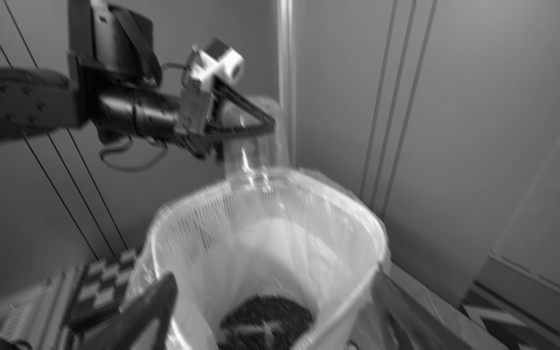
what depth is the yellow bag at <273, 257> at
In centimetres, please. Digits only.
43.2
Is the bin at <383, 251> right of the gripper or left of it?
right
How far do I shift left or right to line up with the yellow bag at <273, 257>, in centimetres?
0.5 to the left
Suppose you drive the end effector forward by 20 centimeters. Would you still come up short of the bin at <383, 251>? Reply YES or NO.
NO
